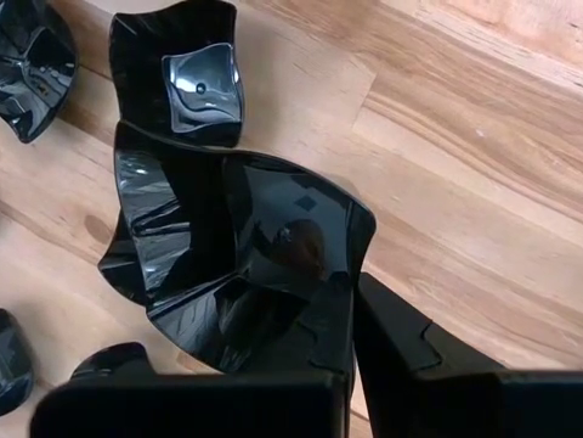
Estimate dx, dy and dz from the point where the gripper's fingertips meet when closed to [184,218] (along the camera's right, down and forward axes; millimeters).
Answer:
(-57, -19, 38)

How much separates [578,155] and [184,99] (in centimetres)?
25.7

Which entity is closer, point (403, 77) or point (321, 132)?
point (403, 77)

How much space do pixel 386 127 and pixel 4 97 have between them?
0.275 m

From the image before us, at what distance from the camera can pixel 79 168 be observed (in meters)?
0.319

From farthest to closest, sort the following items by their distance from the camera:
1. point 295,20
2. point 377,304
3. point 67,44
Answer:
1. point 67,44
2. point 295,20
3. point 377,304

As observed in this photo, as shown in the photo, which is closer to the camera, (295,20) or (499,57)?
(499,57)

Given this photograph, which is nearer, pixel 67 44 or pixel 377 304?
pixel 377 304

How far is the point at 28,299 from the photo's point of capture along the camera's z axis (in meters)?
0.357

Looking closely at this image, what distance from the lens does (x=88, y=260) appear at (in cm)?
33.2

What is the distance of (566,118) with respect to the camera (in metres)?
0.221

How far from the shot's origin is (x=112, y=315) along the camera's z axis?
1.099ft

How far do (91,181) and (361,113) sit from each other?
21.6cm

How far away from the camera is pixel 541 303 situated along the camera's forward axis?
0.787 ft

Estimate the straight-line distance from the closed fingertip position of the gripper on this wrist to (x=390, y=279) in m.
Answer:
0.167

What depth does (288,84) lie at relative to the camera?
0.862 ft

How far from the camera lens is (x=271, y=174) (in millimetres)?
131

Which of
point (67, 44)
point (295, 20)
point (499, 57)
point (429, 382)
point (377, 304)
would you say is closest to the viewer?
point (429, 382)

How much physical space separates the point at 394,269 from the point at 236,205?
159 mm

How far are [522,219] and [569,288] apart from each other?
53 mm

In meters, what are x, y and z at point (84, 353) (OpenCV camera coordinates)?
(-0.178, 0.116, 0.350)

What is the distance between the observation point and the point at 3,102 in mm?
298

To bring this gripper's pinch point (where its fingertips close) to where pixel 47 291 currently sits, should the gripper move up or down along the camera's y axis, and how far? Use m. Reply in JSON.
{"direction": "down", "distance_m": 0.043}

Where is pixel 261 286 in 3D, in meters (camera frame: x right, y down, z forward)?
(-0.010, 0.023, 0.138)

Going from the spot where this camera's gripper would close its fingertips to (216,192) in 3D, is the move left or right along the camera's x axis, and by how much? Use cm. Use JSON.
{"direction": "left", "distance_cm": 4.4}

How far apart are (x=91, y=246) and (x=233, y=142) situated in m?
0.158

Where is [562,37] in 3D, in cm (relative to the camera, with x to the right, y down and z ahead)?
(15.7, -10.5, 21.5)
